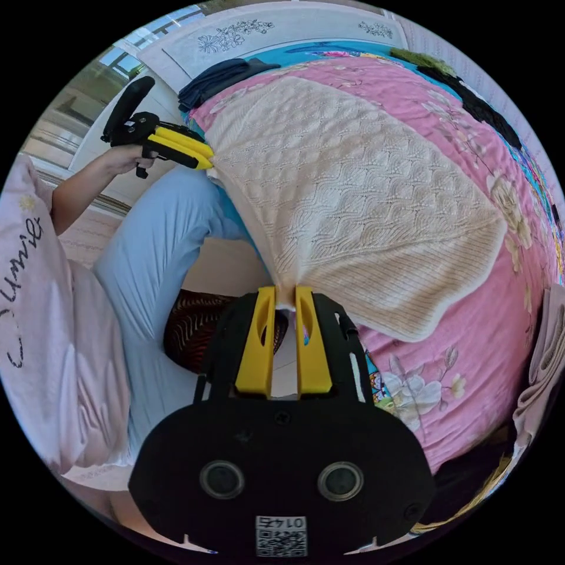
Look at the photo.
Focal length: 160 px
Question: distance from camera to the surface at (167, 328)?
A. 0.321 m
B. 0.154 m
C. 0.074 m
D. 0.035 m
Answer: A

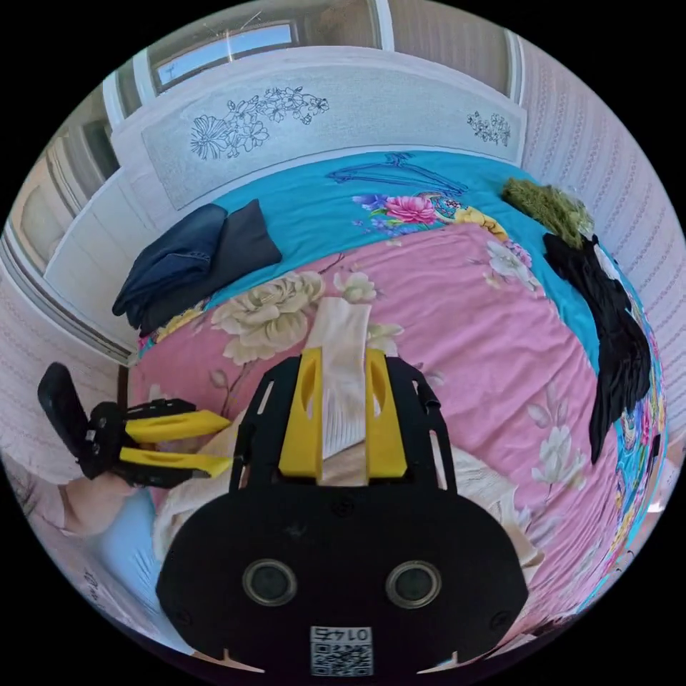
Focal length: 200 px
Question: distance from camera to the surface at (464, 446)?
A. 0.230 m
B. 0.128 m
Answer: A

